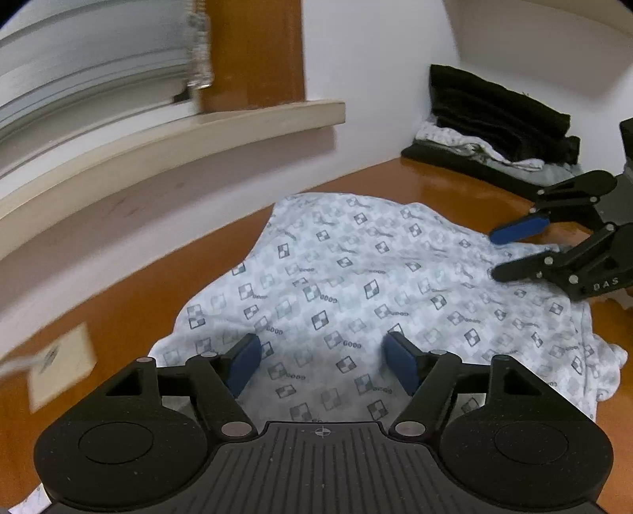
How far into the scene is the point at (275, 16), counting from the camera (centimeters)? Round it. The point at (275, 16) is at a depth of 22 cm.
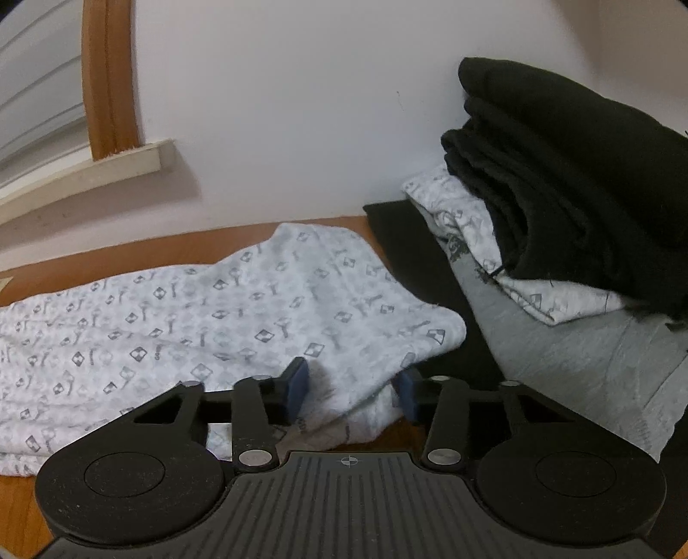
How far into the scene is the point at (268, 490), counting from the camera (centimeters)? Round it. The point at (268, 490) is at a depth of 5 cm.
